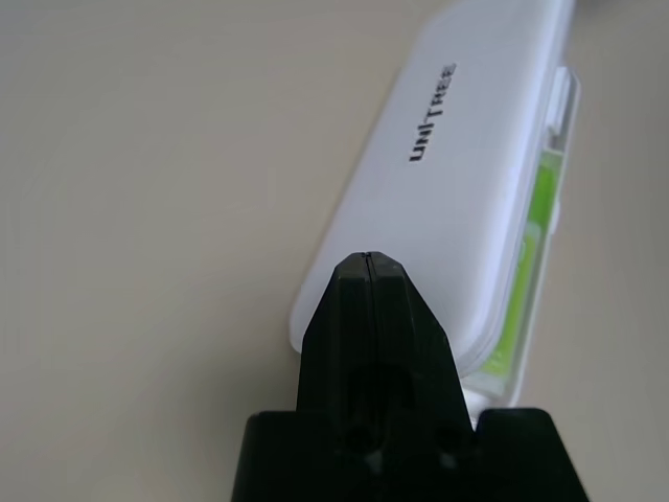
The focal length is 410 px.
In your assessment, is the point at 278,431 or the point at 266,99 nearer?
the point at 278,431

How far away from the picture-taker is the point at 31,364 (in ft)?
0.589

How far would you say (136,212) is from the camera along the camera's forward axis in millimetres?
213

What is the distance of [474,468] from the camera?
0.185 ft

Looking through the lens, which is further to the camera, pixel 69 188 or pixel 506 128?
pixel 69 188

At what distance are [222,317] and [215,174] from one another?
3.20 inches

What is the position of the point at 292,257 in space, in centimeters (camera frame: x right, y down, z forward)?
(-2.0, 0.2, 19.9)

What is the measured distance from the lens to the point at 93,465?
16.1 cm

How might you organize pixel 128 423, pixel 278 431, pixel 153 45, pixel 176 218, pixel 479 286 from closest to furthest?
pixel 278 431, pixel 479 286, pixel 128 423, pixel 176 218, pixel 153 45

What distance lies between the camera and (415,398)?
6.5 centimetres

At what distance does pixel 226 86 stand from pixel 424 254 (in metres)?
0.185

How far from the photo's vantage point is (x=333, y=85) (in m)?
0.251

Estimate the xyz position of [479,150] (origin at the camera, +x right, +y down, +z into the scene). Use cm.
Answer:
(5.1, -3.6, 14.4)

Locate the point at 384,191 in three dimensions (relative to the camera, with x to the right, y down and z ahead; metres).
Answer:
(0.020, -0.024, 0.165)

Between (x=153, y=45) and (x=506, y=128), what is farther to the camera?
(x=153, y=45)

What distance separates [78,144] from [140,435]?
168 millimetres

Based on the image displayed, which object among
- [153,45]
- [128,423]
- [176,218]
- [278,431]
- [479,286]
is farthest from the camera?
[153,45]

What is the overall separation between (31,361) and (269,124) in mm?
165

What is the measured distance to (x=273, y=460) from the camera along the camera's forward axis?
5.7 cm

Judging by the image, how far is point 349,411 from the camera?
65 millimetres

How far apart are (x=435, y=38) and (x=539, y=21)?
0.188 feet

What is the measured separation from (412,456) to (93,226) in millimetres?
208

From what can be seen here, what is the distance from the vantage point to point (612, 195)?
0.688ft
